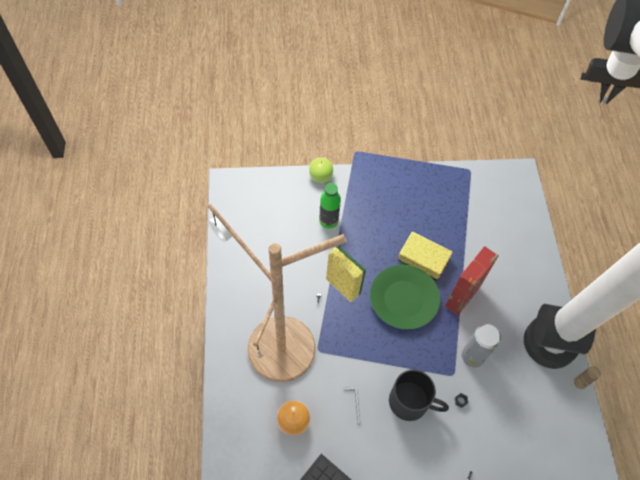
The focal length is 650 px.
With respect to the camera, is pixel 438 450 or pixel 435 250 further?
pixel 435 250

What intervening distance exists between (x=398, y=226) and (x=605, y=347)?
3.272 feet

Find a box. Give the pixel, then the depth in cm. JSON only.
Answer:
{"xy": [471, 280], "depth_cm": 135.0}

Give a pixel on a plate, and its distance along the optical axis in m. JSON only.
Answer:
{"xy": [404, 296], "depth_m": 1.505}

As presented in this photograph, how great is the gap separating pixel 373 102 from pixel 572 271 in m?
0.991

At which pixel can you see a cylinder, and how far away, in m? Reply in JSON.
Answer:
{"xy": [587, 377], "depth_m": 1.361}

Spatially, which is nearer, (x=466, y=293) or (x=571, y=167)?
(x=466, y=293)

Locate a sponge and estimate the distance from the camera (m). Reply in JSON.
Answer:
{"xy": [345, 273], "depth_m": 1.060}

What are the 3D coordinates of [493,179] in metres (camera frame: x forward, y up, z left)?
(1.673, 0.155, -0.443)

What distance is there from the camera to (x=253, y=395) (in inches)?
54.75

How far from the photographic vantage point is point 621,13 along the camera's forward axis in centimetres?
107.4

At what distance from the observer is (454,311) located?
4.874ft

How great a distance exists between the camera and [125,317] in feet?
7.029

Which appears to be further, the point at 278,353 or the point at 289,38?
the point at 289,38

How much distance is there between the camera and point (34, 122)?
7.362ft

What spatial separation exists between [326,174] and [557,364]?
0.686 m

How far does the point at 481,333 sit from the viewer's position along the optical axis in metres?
1.330

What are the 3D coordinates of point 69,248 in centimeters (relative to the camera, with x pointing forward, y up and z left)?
(225.7, -2.9, 86.4)

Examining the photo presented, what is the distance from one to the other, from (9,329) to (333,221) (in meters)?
1.217

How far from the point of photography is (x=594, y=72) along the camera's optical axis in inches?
49.71

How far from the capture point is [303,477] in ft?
4.270
